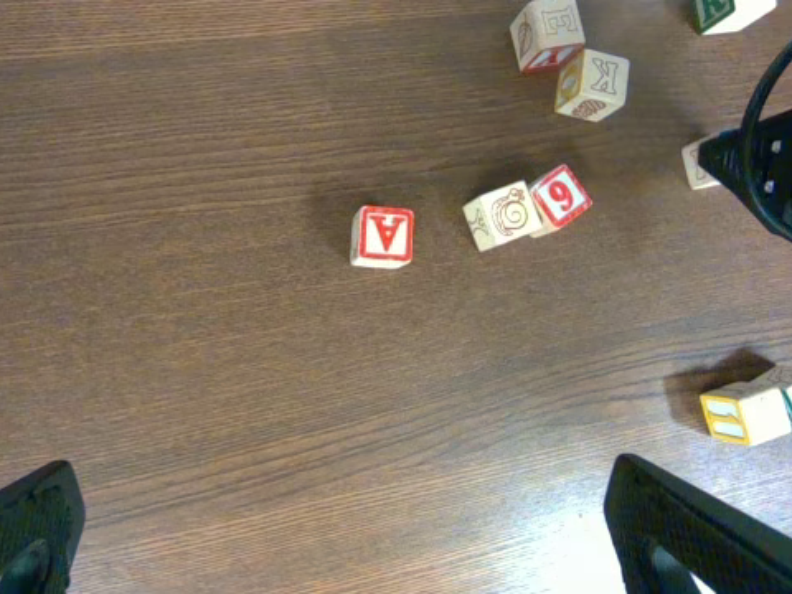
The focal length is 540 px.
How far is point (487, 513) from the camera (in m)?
0.326
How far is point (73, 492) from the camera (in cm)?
9.3
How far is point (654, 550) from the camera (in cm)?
8.1
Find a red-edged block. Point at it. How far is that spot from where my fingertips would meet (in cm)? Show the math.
Where the fingertips would meet: pixel (342, 488), depth ~ 9.5 cm
Red-edged block: pixel (385, 225), depth ~ 29.6 cm
Ahead = object depth - fingertip depth = 29.6 - 9.5 = 20.1 cm
Right of the fingertips ~ 2.1 cm
Down from the fingertips ~ -7.4 cm
Straight-line distance = sqrt(ahead**2 + right**2 + down**2) = sqrt(20.1**2 + 2.1**2 + (-7.4)**2) = 21.5 cm
